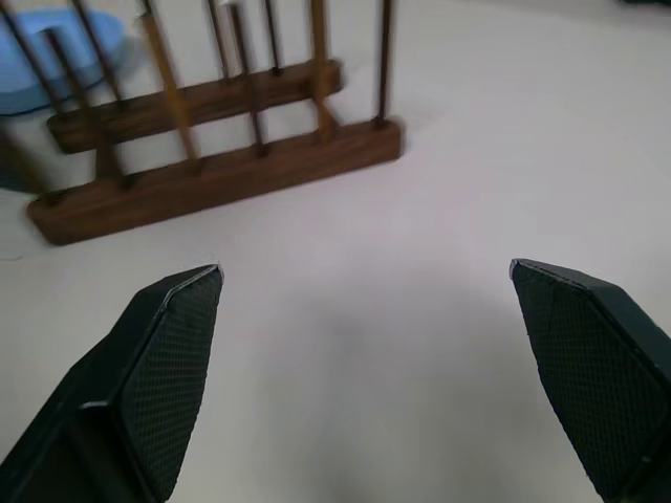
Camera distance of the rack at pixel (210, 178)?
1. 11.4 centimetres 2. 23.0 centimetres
2
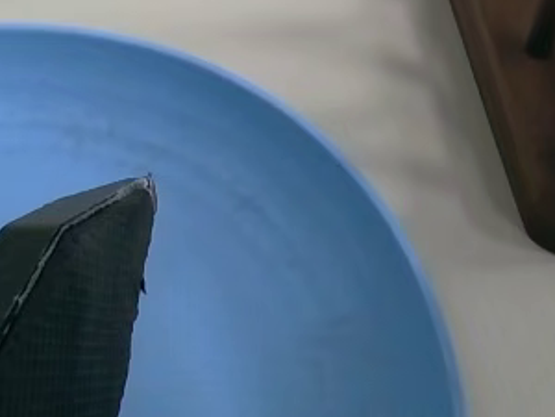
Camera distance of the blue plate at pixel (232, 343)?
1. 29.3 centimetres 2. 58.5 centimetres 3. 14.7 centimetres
3
